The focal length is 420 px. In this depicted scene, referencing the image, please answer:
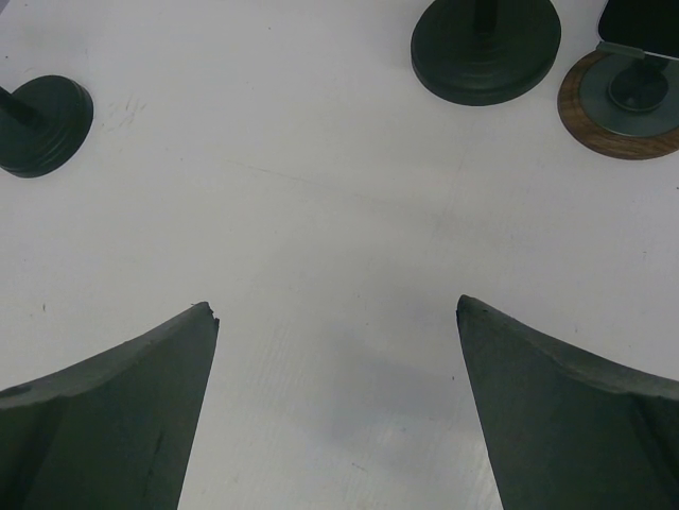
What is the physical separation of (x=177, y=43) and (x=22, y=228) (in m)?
0.236

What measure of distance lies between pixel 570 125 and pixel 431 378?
0.204 m

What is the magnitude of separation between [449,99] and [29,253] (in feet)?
1.296

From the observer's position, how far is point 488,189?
0.295 m

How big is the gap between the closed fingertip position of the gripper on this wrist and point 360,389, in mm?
143

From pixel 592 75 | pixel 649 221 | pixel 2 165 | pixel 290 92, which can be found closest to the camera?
pixel 649 221

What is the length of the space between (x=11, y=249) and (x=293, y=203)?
0.919 feet

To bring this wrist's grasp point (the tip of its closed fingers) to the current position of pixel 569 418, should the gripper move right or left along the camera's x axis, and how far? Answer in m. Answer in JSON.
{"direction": "right", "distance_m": 0.045}

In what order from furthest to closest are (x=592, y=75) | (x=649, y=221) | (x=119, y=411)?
(x=592, y=75) > (x=649, y=221) > (x=119, y=411)

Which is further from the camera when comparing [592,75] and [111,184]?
[111,184]

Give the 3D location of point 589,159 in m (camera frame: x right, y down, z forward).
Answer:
(0.173, -0.070, 0.285)

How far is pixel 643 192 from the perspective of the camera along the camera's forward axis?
0.888 ft

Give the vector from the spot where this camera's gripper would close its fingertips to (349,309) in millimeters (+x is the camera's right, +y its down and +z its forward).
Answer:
(7, 17, 143)

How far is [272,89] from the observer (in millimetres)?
369

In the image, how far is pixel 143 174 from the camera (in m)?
0.374

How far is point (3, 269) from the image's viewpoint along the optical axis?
1.245ft

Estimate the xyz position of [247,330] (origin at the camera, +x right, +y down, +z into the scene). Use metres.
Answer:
(-0.069, 0.052, 0.305)

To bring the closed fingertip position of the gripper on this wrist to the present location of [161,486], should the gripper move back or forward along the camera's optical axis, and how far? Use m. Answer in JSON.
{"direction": "back", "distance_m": 0.047}

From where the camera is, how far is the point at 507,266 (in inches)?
10.89

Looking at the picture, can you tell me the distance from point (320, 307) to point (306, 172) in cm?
11.2

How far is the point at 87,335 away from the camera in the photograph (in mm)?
337

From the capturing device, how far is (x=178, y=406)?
0.114 m

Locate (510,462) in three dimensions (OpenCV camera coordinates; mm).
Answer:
(44, 52, 106)

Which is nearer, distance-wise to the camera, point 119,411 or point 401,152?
point 119,411

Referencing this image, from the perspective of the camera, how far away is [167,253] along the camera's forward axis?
1.124ft

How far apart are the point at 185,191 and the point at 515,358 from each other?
0.322 meters
